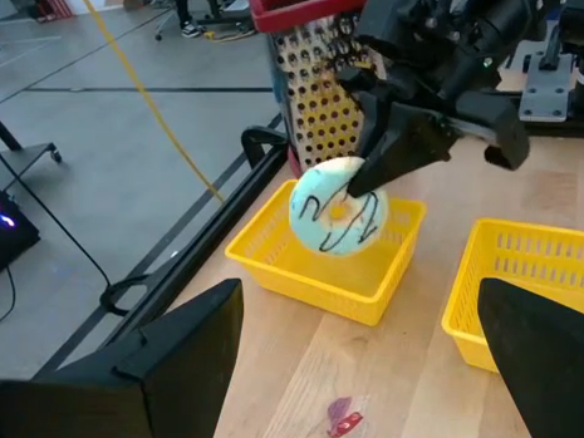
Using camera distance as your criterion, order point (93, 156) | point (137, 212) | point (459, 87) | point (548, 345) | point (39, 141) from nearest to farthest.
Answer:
point (548, 345), point (459, 87), point (137, 212), point (93, 156), point (39, 141)

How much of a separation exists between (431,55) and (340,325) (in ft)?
0.732

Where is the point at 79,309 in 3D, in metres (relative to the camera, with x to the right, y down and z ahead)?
(-0.862, 0.370, 1.716)

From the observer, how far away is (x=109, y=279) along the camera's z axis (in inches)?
71.34

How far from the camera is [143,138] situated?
279.2 cm

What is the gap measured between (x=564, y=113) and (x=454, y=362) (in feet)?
1.081

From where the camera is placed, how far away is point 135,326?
38.6cm

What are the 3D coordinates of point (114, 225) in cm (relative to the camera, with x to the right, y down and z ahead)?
(-88.7, 3.2, 211.5)

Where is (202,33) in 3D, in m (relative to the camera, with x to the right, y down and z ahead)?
(-0.925, -1.947, 4.332)

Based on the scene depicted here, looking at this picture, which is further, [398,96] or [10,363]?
[10,363]

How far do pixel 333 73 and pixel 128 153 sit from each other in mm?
2541

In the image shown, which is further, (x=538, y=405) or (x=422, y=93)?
(x=422, y=93)

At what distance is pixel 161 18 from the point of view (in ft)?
16.603

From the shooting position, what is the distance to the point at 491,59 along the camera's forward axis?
28.9 cm

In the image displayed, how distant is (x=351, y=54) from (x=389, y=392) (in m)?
0.307

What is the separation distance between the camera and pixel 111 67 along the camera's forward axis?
4.131 meters

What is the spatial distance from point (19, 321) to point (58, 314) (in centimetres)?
18.4

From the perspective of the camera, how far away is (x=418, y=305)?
33.7 cm

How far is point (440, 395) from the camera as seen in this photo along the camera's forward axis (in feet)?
0.911

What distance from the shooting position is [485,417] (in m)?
0.259

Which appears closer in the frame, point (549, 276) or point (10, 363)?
point (549, 276)

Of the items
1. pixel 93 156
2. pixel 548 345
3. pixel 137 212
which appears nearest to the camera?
pixel 548 345

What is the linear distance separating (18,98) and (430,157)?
4.931 meters
